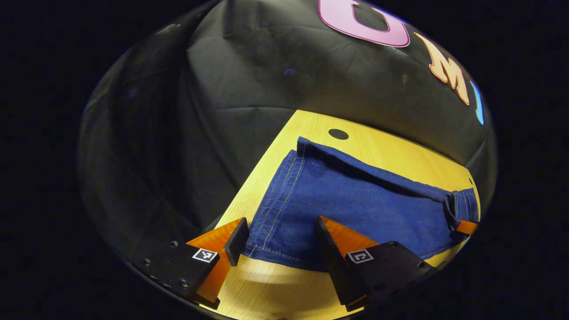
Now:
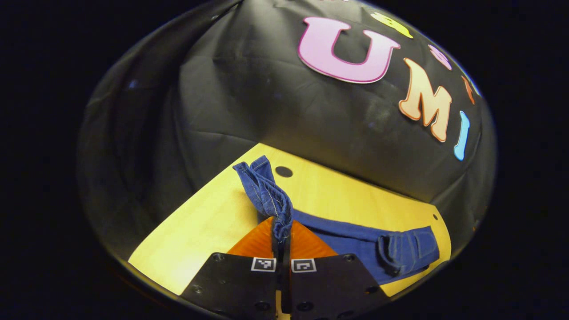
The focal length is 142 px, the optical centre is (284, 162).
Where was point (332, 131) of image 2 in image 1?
[377, 91]
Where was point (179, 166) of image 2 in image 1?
[210, 151]
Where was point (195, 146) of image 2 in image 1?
[225, 125]
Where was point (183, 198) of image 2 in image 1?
[220, 186]
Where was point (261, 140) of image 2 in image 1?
[299, 107]
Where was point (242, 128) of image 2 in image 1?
[276, 97]
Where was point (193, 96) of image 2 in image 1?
[210, 73]
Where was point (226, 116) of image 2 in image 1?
[256, 87]
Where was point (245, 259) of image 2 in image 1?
on the gripper
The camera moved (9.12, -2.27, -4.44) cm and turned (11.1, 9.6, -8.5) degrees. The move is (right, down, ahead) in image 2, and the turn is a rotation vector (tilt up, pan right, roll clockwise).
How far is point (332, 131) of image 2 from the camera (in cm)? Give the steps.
Same point in image 1: (377, 91)
Lens distortion: too large to triangulate
Depth ≈ 43.4 cm
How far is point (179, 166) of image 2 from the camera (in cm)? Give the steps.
Same point in image 1: (210, 151)
Lens distortion: too large to triangulate
Depth ≈ 51.7 cm
